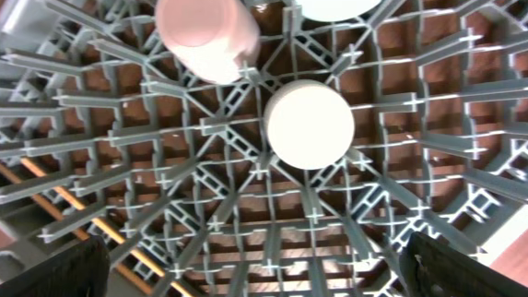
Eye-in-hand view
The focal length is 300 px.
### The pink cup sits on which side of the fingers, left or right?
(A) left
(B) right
(A)

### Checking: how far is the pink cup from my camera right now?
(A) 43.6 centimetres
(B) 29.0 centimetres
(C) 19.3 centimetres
(C)

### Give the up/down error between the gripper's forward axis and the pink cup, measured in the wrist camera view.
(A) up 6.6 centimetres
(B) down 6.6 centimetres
(A)

